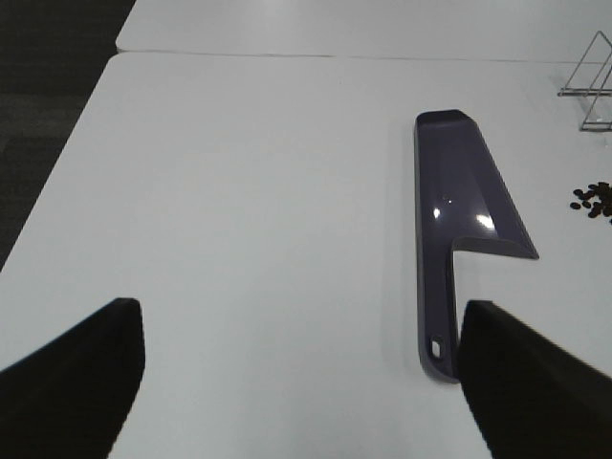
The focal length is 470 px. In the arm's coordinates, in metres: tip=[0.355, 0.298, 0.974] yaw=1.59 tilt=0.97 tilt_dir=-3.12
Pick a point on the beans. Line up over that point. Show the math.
Beans: at (603, 194)
Where the gripper would land: below the picture
Gap right in the picture ≈ 0.293 m
Gap up in the picture ≈ 0.231 m
Picture right, in the arm's axes = (cos(yaw), sin(yaw)) = (cos(1.59), sin(1.59)) = (-0.019, 1.000)
Picture up, in the arm's axes = (-sin(yaw), cos(yaw)) = (-1.000, -0.019)
Move = gap right × picture right + gap up × picture up = 0.293 × (-0.019, 1.000) + 0.231 × (-1.000, -0.019) = (-0.237, 0.289) m
Target = tip + move = (0.355, 0.298) + (-0.237, 0.289) = (0.118, 0.587) m
Distance to move = √((-0.237)² + 0.289²) = 0.374 m
Lined up already (within 0.02 m)? 0.374 ≥ 0.02, so no
